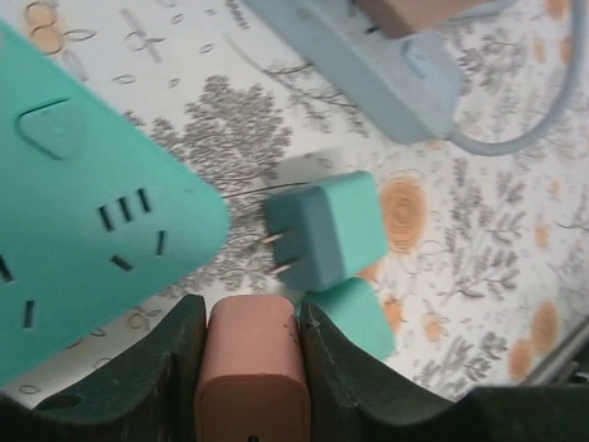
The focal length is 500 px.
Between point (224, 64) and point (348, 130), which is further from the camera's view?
point (348, 130)

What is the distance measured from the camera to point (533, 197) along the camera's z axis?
368 mm

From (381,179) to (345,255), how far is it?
0.071 m

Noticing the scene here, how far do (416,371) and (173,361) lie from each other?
0.212 m

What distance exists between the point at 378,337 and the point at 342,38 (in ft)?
0.415

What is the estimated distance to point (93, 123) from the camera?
0.417 feet

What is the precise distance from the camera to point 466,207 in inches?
12.26

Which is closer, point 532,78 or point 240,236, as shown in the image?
point 240,236

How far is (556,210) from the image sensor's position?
389 millimetres

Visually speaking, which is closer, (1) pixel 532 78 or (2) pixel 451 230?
(2) pixel 451 230

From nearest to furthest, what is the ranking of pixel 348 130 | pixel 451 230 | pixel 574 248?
pixel 348 130, pixel 451 230, pixel 574 248

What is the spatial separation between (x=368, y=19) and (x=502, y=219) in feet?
0.598

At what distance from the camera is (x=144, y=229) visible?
0.142m

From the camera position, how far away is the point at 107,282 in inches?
5.29

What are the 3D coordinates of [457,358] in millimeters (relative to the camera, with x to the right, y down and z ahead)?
(97, 83, 303)

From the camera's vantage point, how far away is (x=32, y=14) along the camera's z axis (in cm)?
15.5

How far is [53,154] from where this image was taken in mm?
119

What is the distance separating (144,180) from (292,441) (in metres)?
0.081

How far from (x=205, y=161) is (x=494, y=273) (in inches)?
8.71

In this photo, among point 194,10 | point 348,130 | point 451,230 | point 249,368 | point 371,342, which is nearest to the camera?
point 249,368

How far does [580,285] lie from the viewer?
0.416 metres

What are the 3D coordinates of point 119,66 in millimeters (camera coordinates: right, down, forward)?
(-62, -54, 173)

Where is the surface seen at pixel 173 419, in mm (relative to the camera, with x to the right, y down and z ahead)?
(-24, 39, 94)
